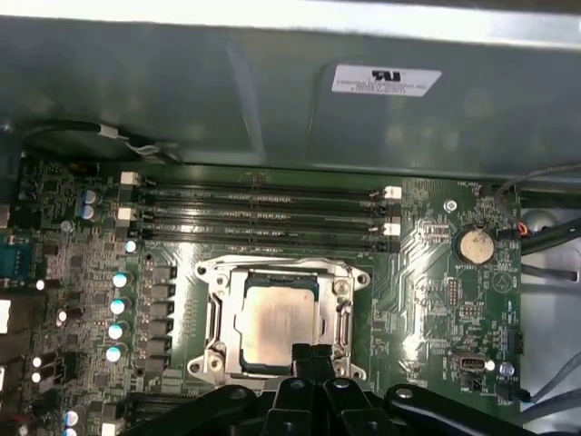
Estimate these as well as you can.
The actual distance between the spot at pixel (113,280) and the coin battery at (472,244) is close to 207 mm.
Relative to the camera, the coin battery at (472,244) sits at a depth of 209 mm.
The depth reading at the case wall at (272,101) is 128 mm.
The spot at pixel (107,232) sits 213 mm from the camera.
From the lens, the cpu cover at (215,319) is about 204 mm away.
